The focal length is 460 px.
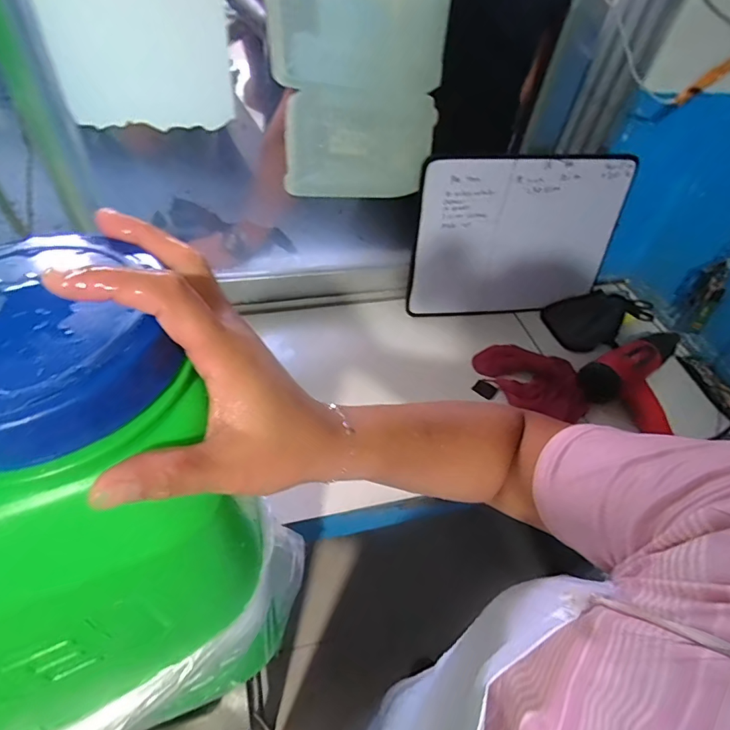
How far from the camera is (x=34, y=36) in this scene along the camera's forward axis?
0.523 meters

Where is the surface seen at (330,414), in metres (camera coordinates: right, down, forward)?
(-0.020, 0.028, 0.255)

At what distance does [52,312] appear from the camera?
7.17 inches

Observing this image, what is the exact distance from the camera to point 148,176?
0.665 meters

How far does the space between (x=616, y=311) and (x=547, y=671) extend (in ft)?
2.840

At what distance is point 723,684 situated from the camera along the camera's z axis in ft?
0.583

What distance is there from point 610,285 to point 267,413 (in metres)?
1.040

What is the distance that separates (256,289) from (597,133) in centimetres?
71.3

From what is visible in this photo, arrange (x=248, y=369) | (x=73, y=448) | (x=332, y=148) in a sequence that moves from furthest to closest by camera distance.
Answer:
(x=332, y=148)
(x=248, y=369)
(x=73, y=448)

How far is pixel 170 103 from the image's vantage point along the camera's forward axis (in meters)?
0.593

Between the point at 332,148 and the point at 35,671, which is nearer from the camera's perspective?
the point at 35,671

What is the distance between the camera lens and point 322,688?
1216 mm

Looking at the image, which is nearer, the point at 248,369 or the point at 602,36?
the point at 248,369

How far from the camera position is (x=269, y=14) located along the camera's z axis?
55.2cm

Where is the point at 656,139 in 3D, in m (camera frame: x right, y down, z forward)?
(0.500, -0.388, 0.787)

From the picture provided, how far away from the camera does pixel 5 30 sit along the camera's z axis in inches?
19.97

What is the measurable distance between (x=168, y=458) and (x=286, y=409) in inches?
2.36

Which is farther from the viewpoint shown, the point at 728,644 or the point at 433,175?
the point at 433,175

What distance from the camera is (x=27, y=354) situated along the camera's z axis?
17.0 centimetres

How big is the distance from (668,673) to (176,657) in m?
0.271

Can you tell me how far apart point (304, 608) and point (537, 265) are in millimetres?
1096

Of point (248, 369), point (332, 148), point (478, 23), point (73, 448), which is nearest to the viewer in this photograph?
point (73, 448)

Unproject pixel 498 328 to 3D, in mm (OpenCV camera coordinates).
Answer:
(265, -73, 908)
